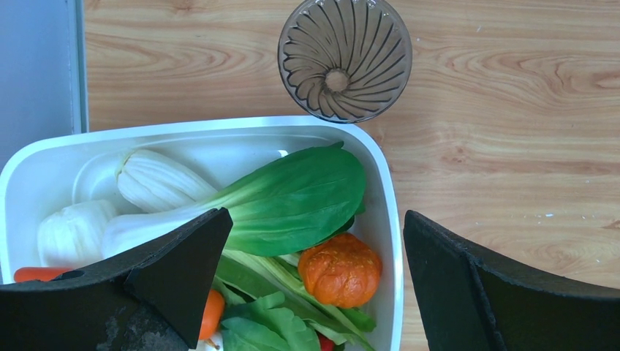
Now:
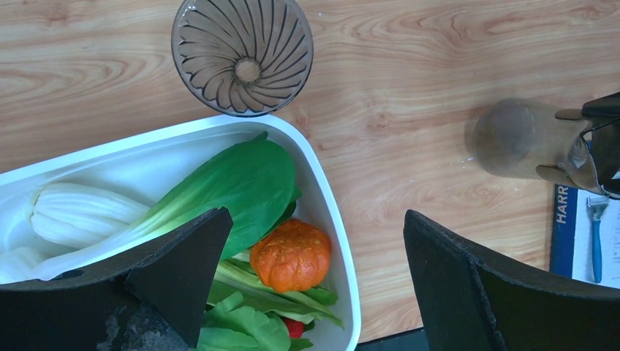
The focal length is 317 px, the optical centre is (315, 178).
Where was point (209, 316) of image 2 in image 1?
[248, 308]
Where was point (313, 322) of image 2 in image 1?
[343, 345]
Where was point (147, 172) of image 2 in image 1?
[222, 157]
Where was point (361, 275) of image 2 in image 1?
[407, 309]
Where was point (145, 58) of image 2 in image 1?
[246, 53]
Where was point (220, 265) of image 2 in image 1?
[267, 262]
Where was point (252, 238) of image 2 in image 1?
[310, 241]
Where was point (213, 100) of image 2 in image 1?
[304, 100]
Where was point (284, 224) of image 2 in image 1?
[339, 236]
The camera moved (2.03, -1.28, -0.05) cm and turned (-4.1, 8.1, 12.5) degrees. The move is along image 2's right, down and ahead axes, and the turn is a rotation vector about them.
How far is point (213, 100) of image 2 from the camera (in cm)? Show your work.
Same point in image 1: (304, 100)
Lens distortion: small
Without the rotation = (304, 100) rotated by (4.1, -8.1, -12.5) degrees = (238, 83)
Shift in x = 238 - 213 = 25 px
Pixels from centre = 238 - 315 = -77 px
Depth = (focal length * move right - pixels from centre * move ahead) / shift = (317 * 2.03 - (-77) * (-0.05)) / 25 = (643.51 - 3.85) / 25 = 639.66 / 25 = 25.6 cm
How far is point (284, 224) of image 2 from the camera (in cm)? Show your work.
Same point in image 1: (339, 236)
Lens distortion: small
Without the rotation = (339, 236) rotated by (4.1, -8.1, -12.5) degrees = (304, 211)
Shift in x = 304 - 284 = 20 px
Pixels from centre = 304 - 315 = -11 px
Depth = (focal length * move right - pixels from centre * move ahead) / shift = (317 * 2.03 - (-11) * (-0.05)) / 20 = (643.51 - 0.55) / 20 = 642.96 / 20 = 32.1 cm
